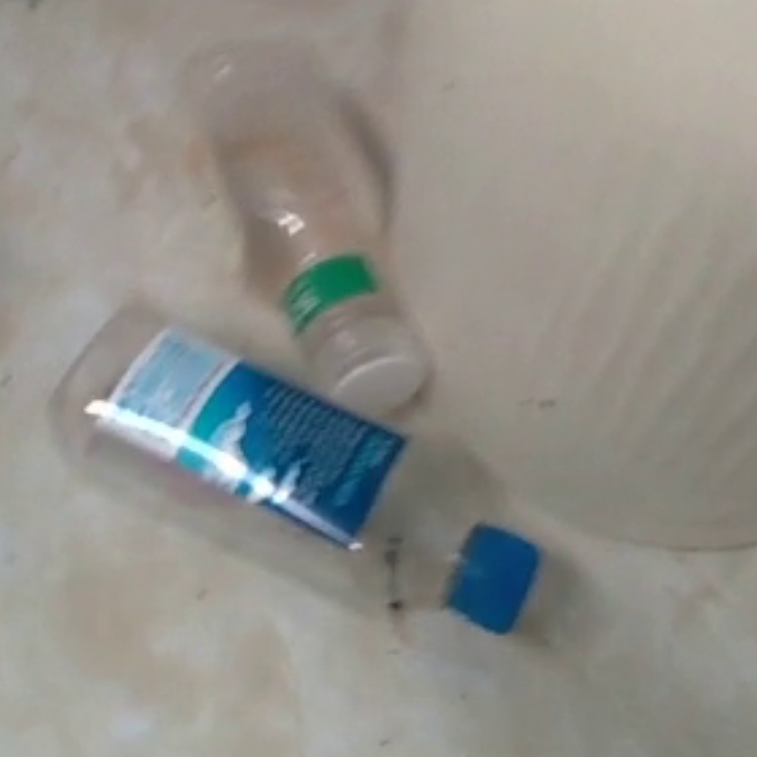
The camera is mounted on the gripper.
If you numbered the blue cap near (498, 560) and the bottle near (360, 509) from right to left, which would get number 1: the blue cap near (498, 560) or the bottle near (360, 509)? The blue cap
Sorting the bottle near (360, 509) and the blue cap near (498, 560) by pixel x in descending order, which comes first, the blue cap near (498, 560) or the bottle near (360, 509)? The blue cap
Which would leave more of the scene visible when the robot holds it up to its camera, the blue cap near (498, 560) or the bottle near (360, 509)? The blue cap
